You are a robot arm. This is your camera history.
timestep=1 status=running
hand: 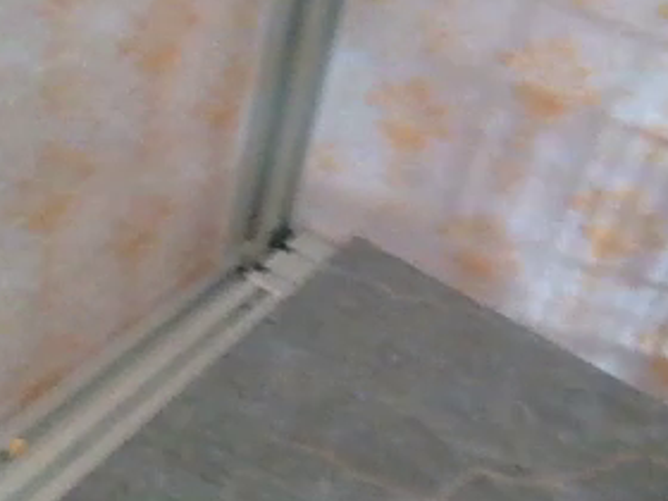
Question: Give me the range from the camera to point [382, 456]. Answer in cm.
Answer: approximately 49.6 centimetres

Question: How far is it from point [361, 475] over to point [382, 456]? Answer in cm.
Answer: approximately 1.9 centimetres

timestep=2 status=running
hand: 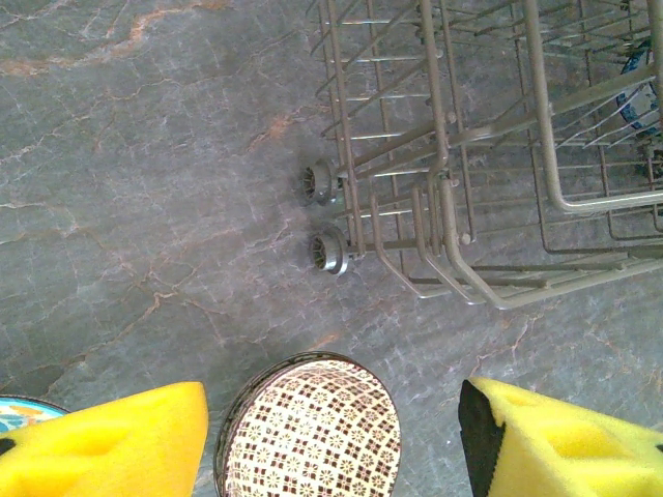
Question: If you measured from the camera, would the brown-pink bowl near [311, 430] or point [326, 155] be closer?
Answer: the brown-pink bowl near [311, 430]

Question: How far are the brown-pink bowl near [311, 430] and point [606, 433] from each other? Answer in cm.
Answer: approximately 23.0 centimetres

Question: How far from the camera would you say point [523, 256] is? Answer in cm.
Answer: approximately 42.0 centimetres

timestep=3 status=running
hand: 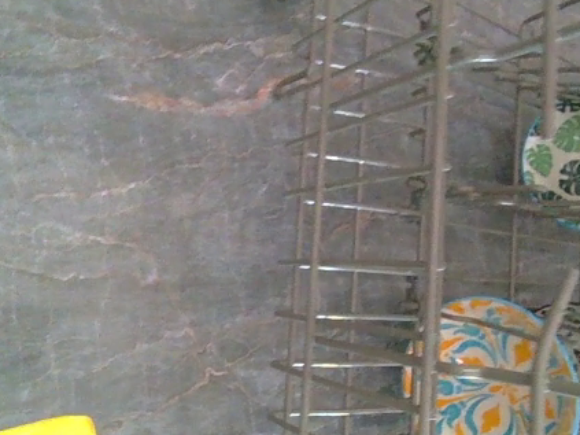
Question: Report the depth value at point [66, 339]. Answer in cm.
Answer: approximately 28.5 centimetres

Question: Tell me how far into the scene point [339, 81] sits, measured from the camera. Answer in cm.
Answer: approximately 39.4 centimetres

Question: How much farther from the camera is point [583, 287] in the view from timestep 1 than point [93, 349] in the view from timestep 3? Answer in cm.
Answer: 28.1 centimetres

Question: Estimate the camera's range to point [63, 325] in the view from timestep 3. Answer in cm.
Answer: approximately 28.5 centimetres

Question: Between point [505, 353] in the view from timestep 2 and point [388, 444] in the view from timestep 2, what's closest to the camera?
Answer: point [388, 444] in the view from timestep 2

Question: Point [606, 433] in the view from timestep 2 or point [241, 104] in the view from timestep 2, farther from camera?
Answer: point [241, 104] in the view from timestep 2

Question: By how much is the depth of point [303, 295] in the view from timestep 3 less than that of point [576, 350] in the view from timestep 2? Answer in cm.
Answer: 8.3 centimetres

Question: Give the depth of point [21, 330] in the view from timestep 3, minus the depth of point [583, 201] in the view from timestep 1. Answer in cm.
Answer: -27.3 centimetres

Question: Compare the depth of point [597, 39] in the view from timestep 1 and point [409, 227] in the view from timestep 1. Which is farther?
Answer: point [409, 227] in the view from timestep 1

